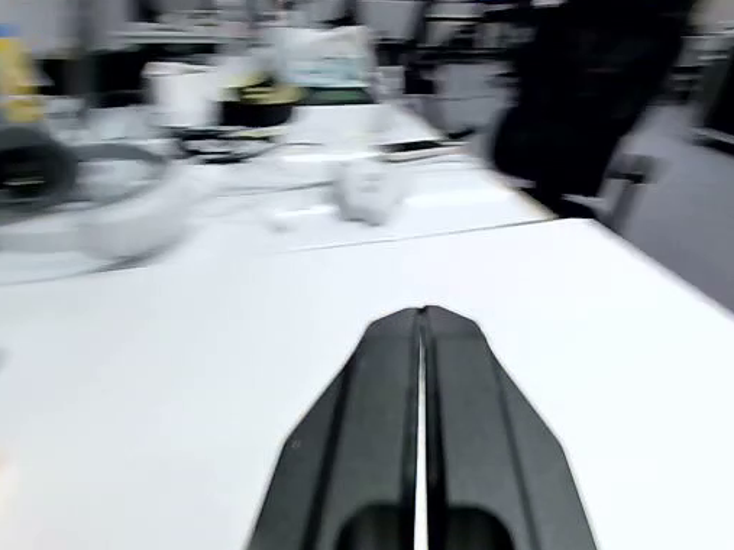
Operator: Seen from the camera, which is farther off, the spot at (248, 148) or the spot at (598, 327)?
Robot: spot at (248, 148)
Operator: How far do you reckon the spot at (562, 249) is from the spot at (437, 319), in centimetres? Leave out the unit.
Robot: 48.8
Operator: how far between the spot at (598, 327) and the spot at (424, 149)
Give it in centimetres. Leave out the unit.
Robot: 58.2
Operator: Not the pixel distance, the real one: how far is the spot at (714, 352) from the spot at (248, 148), in centimetres? Leave out the unit.
Robot: 80.4
Operator: Determine whether the spot at (714, 352) is positioned farther from the camera than the spot at (437, 319).
Robot: Yes.
Operator: How far away from the viewer does the spot at (424, 149) sit, in centimetres? Leave out the unit.
Robot: 87.8
Operator: Depth of the spot at (109, 255) from the viewer, in centimetres? Leave out the unit.
Robot: 48.1
